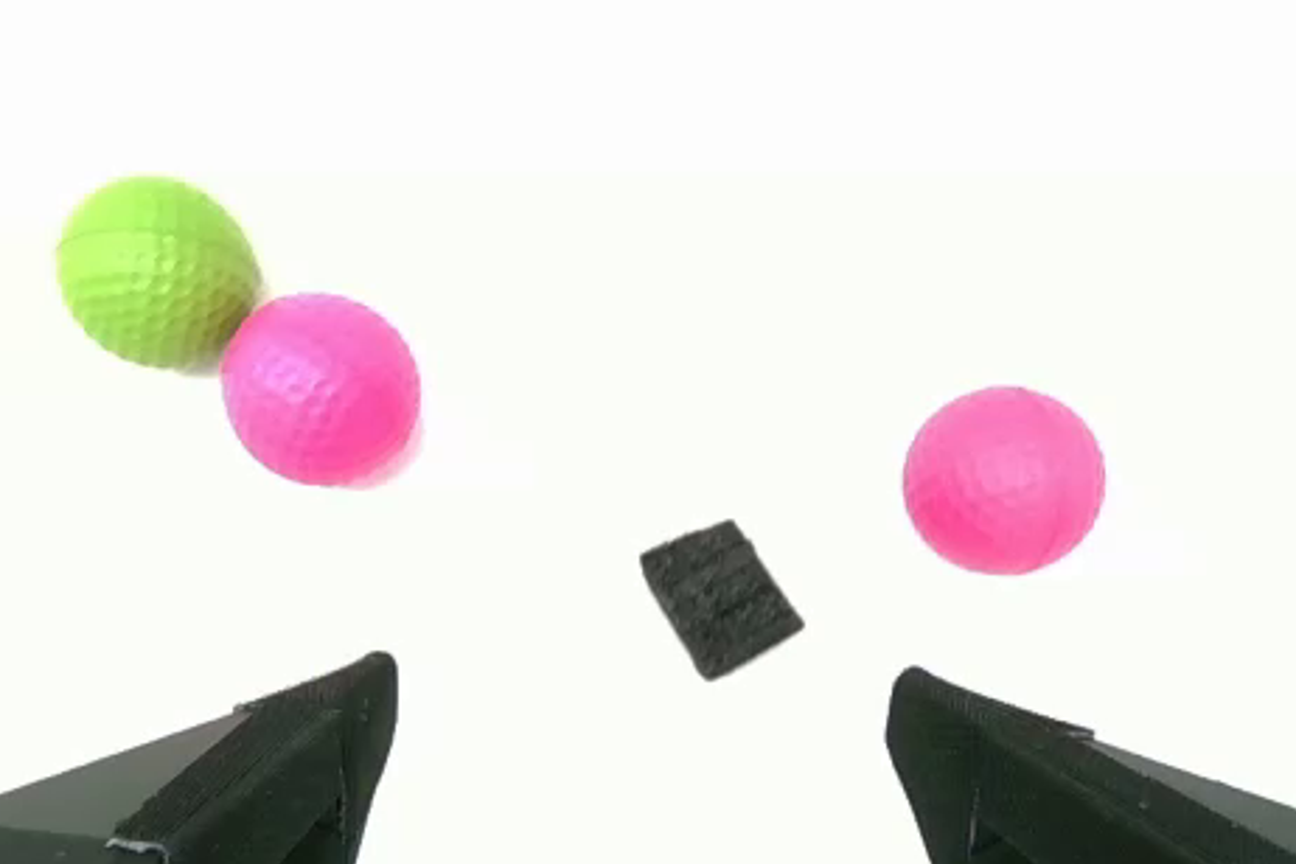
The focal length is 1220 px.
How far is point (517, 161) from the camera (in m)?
0.287
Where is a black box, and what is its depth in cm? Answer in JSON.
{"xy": [725, 601], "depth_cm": 26.6}
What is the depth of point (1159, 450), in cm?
28.7
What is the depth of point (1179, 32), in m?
0.307
